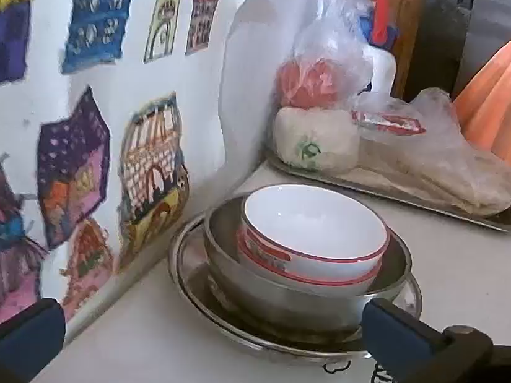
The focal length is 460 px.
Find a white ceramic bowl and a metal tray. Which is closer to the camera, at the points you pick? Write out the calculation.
White ceramic bowl: pixel (302, 235), depth ≈ 25.4 cm
Metal tray: pixel (509, 221), depth ≈ 44.0 cm
Comparison: 25.4 < 44.0
Closer to the camera: white ceramic bowl
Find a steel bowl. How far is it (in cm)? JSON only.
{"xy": [278, 305], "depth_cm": 23.8}
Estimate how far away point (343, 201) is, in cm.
29.4
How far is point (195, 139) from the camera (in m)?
0.338
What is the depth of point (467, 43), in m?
0.738
